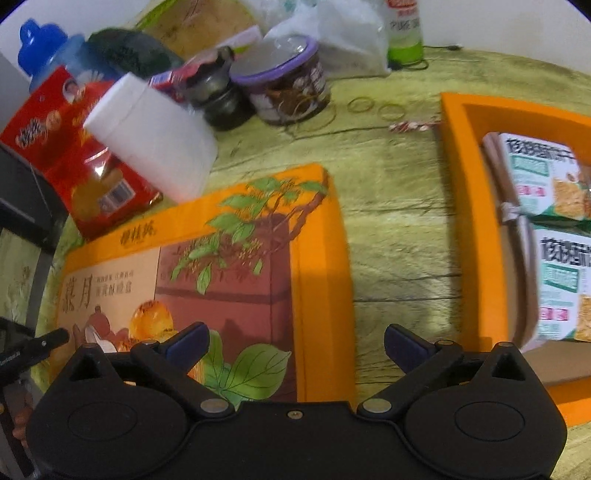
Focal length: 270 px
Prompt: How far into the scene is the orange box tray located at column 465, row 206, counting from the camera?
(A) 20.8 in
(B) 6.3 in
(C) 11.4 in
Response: B

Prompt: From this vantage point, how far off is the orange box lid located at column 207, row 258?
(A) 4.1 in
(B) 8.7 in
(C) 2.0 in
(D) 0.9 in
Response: B

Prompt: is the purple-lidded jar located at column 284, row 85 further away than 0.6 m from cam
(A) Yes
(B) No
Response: B

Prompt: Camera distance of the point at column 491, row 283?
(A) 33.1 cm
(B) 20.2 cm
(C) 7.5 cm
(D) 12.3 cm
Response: D

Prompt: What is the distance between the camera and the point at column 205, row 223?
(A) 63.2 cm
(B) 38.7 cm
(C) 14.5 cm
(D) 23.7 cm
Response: D

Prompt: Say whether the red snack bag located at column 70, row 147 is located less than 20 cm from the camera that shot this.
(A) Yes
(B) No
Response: B

